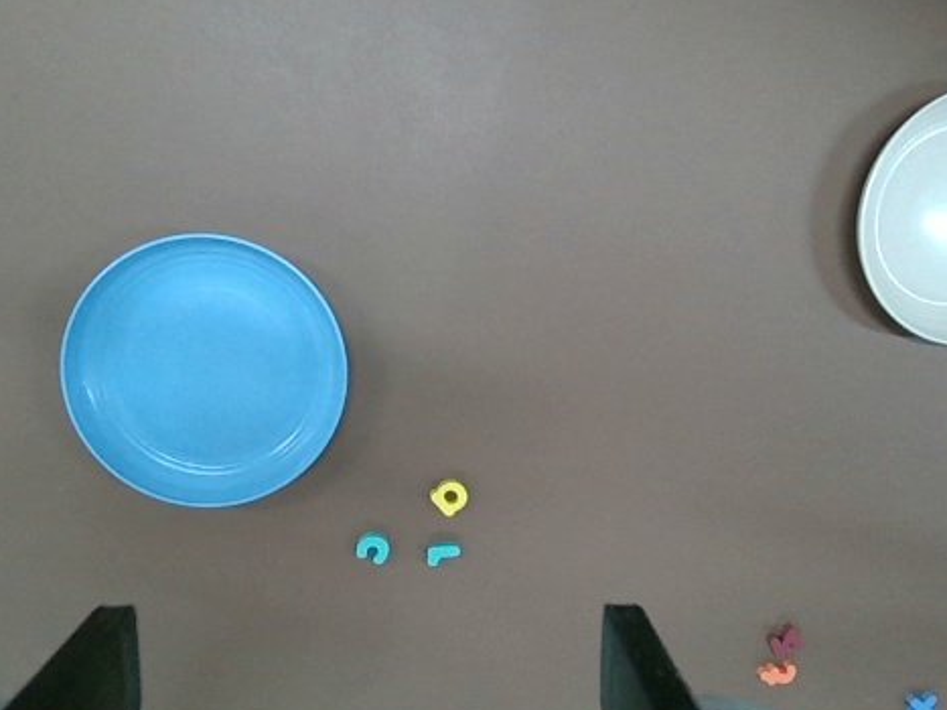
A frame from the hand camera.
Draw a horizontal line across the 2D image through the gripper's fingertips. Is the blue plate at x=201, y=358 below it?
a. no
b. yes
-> a.
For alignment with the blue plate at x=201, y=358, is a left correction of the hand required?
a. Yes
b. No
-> a.
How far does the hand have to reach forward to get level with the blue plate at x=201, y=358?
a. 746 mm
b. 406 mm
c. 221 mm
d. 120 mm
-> b.
